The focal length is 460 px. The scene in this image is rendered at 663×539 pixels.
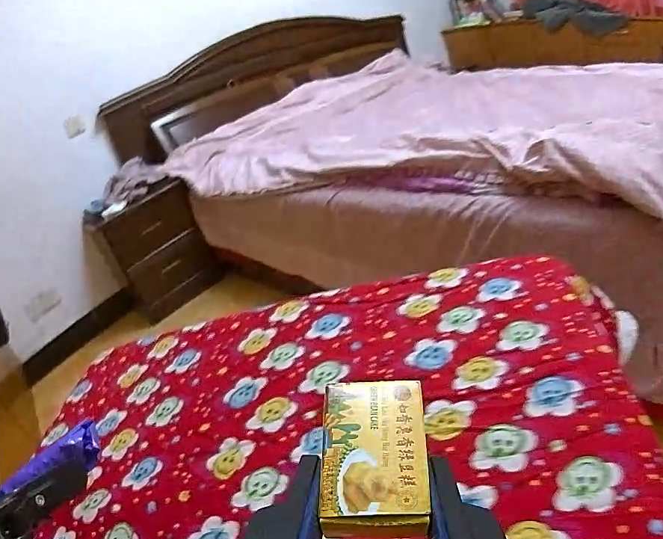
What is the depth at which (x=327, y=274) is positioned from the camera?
1.388 m

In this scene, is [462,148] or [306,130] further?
[306,130]

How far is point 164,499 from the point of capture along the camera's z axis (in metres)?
0.296

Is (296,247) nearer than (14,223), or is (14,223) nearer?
(296,247)

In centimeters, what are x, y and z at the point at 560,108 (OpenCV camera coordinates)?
(63.1, -48.6, 115.3)

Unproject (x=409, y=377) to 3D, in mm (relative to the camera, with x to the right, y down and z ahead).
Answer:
(57, 80, 332)

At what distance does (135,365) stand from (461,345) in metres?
0.362

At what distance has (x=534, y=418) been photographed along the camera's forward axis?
25.7cm

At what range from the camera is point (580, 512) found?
7.50 inches

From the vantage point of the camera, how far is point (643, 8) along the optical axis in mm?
2179

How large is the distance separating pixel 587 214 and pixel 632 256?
10.9 centimetres

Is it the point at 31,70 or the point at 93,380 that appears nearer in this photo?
the point at 93,380

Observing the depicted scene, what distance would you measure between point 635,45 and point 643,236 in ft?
8.221

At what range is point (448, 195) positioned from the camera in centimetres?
95.5

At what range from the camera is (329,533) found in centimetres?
9.7

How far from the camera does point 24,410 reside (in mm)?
1400

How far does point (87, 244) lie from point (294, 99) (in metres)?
1.224

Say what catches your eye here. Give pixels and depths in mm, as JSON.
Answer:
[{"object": "purple wrapper", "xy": [64, 451], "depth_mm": 197}, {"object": "small yellow cake box", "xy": [376, 460], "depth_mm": 104}]
